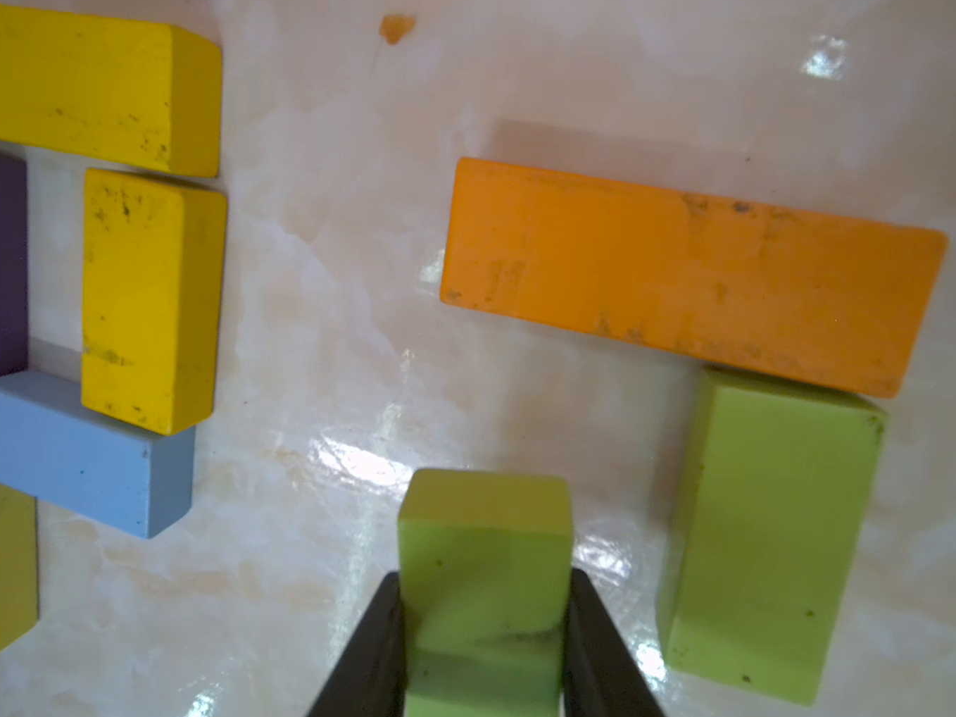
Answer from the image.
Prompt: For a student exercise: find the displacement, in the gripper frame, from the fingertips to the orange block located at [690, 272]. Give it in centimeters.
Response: 4.1 to the right, then 5.8 up, then 2.4 forward

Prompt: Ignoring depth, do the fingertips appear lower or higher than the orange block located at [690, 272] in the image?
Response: lower

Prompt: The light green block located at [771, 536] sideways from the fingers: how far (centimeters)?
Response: 5.9 to the right

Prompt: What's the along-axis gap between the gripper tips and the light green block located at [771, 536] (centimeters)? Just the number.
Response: 0.6

